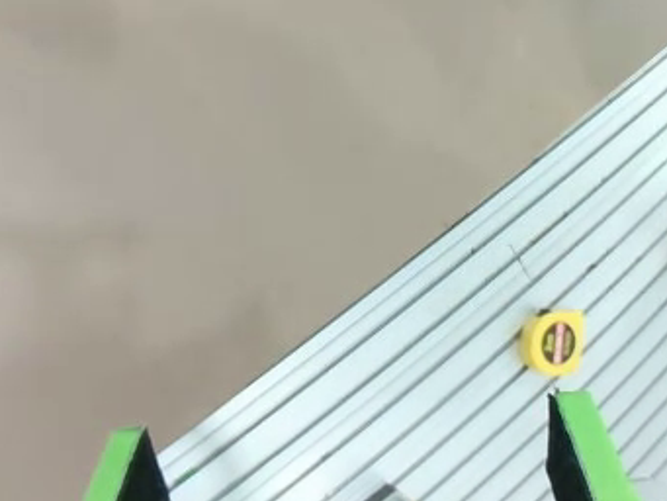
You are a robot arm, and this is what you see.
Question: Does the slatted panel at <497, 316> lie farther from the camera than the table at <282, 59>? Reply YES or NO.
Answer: YES

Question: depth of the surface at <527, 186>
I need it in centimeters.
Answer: Its depth is about 63.5 centimeters.

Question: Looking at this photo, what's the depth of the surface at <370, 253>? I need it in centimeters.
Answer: I'd say 43.5 centimeters.

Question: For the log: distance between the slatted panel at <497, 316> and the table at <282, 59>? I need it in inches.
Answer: Just about 12.9 inches.

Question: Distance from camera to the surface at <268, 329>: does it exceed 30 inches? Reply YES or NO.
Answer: NO

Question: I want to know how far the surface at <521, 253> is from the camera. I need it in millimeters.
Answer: It's 634 millimeters away.

